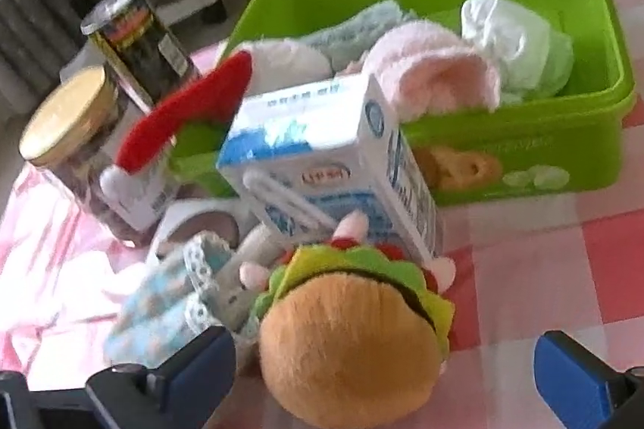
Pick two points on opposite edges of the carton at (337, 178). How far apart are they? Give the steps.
Actual size ≈ 7.1 cm
Edges: (248, 198), (415, 162)
Size in the image = √((415 - 248)² + (198 - 162)²) = 171 px
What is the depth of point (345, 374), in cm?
18.8
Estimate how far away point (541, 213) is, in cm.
27.0
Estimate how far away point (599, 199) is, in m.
0.26
